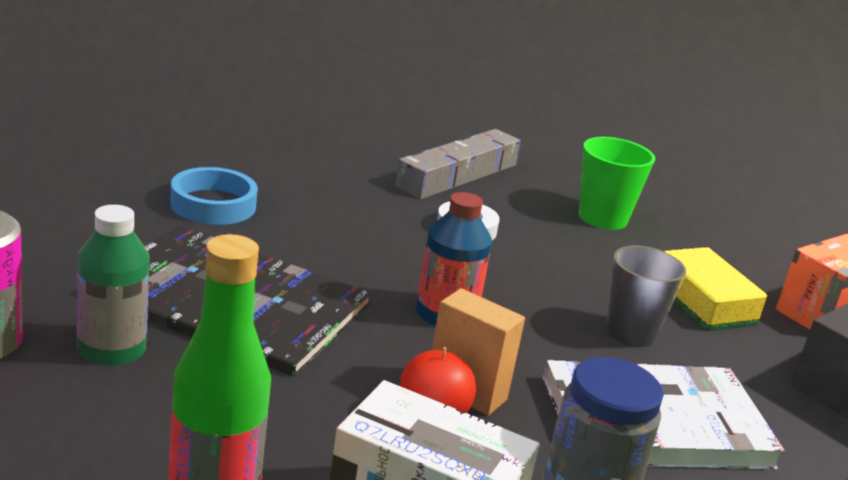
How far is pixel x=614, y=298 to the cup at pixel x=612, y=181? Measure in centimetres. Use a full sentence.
Pixel x=614, y=298 and the cup at pixel x=612, y=181 sit about 23.5 centimeters from each other.

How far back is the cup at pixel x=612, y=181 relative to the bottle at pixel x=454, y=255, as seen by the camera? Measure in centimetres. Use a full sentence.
Compared with the bottle at pixel x=454, y=255, the cup at pixel x=612, y=181 is farther from the lens by 24.6 centimeters.

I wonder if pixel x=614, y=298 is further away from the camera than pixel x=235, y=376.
Yes.

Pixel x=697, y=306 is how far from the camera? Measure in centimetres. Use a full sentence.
From the lens, pixel x=697, y=306 is about 113.4 centimeters away.

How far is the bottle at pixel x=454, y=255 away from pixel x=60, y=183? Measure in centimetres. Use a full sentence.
The real-world distance between the bottle at pixel x=454, y=255 and pixel x=60, y=183 is approximately 46.4 centimeters.

